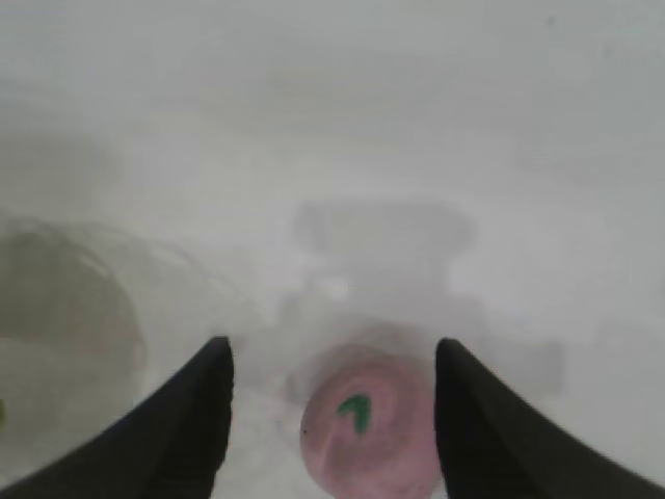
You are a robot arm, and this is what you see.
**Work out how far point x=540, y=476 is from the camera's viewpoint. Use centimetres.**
7.1

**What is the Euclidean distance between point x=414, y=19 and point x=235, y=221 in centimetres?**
12.8

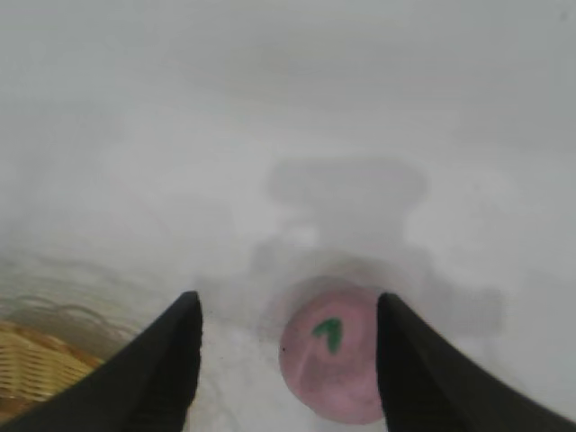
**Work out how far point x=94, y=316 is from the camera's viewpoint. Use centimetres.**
25.8

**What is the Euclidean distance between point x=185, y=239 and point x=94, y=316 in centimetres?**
6.7

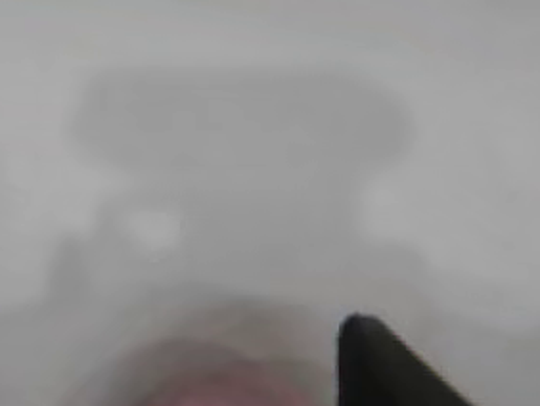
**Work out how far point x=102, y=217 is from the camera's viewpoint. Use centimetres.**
24.6

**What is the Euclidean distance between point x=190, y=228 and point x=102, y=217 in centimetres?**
2.3

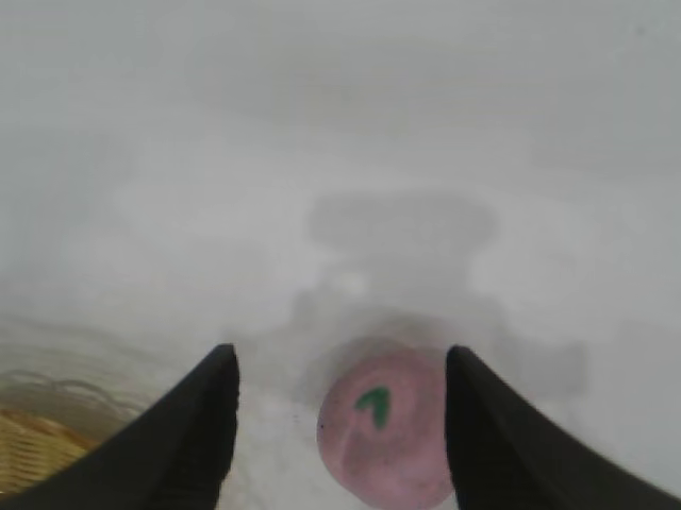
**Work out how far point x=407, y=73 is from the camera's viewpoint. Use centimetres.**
24.7

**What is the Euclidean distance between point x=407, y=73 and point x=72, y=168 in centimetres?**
16.5

